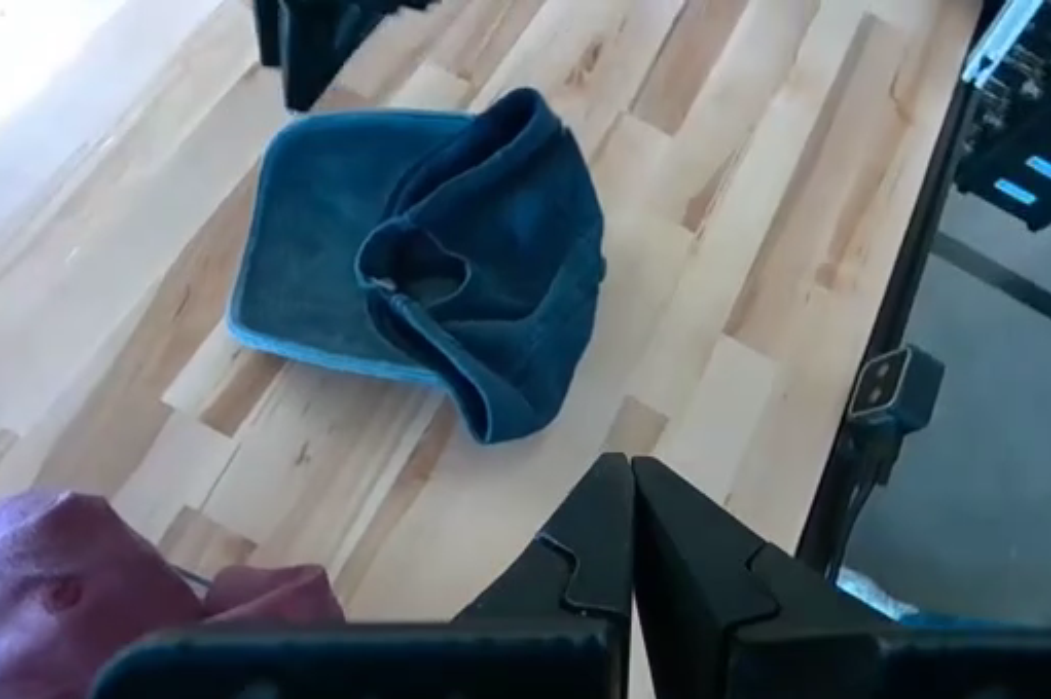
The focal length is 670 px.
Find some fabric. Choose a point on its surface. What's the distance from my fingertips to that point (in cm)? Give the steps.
Where the fingertips would meet: at (640, 492), depth ~ 11.0 cm
Fabric: at (424, 266), depth ~ 39.9 cm
Ahead = object depth - fingertip depth = 39.9 - 11.0 = 28.9 cm
Right of the fingertips ~ -10.3 cm
Down from the fingertips ~ -8.5 cm
Straight-line distance = sqrt(ahead**2 + right**2 + down**2) = sqrt(28.9**2 + (-10.3)**2 + (-8.5)**2) = 31.8 cm
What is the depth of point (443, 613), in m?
0.35
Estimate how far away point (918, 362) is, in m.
0.39
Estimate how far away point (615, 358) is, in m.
0.42
